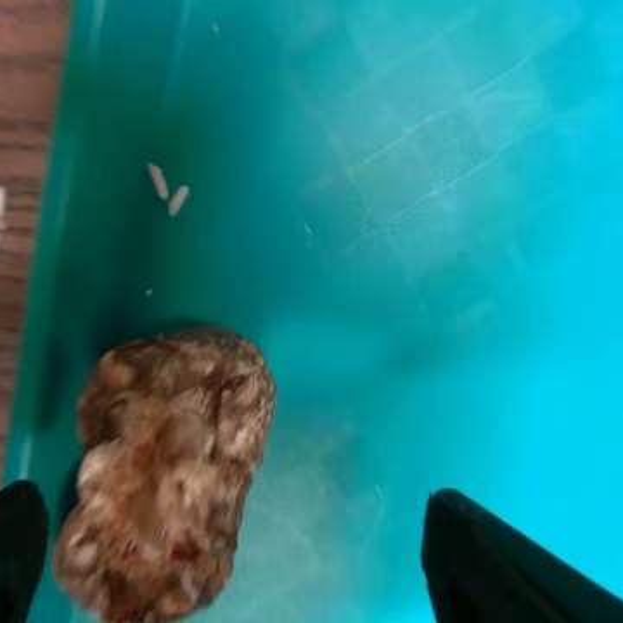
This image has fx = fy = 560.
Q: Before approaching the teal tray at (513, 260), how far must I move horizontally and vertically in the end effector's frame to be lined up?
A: 59mm right, 31mm up
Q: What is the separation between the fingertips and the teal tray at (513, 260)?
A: about 77mm
